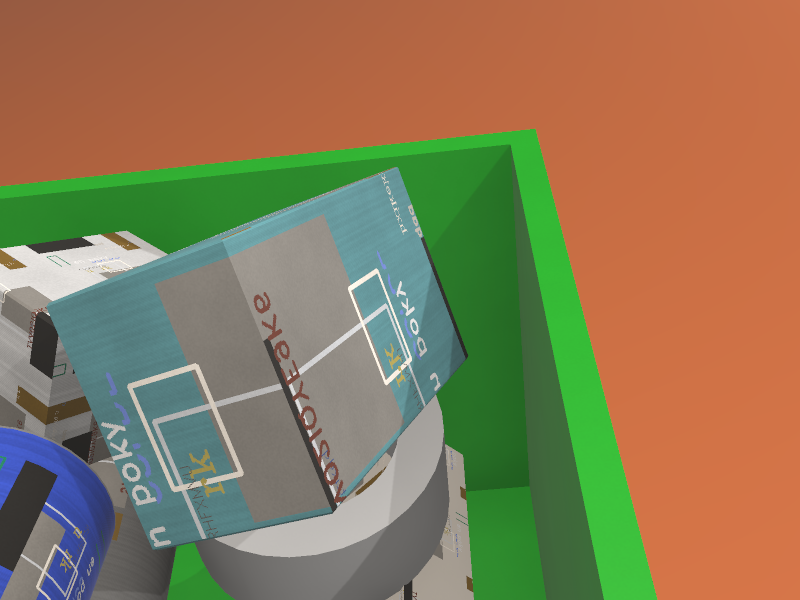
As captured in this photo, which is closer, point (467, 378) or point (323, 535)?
point (323, 535)

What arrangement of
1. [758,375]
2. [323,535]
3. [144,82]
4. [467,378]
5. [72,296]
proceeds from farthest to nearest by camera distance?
[144,82] → [758,375] → [467,378] → [323,535] → [72,296]

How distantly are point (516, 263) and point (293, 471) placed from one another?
8.48 inches

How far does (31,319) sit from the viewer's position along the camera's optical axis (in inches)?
13.57

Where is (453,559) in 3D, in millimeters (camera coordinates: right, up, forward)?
(24, -114, 421)

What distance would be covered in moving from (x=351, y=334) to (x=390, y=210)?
71 mm

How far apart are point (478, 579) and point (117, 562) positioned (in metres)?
0.202

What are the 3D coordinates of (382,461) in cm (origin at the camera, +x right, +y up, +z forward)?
(-0.8, -7.8, 45.9)

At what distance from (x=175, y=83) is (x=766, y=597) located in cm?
86.8

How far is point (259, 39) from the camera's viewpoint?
1.190m

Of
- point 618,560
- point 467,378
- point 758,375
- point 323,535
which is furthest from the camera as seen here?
point 758,375

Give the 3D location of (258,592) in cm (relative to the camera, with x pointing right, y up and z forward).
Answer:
(-5.5, -11.4, 37.2)

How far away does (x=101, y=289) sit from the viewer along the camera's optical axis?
274 millimetres

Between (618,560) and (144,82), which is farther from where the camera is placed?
(144,82)

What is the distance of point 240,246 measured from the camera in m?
0.262

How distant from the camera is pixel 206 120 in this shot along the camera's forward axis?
101.2cm

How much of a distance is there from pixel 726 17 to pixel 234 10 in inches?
24.94

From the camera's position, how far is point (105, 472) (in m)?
0.393

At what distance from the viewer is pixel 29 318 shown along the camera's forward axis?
0.345 meters

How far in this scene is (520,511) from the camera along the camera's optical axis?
20.88 inches

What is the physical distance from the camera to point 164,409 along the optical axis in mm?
278

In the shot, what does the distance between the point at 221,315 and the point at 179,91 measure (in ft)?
2.890

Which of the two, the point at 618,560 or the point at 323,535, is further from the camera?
the point at 323,535
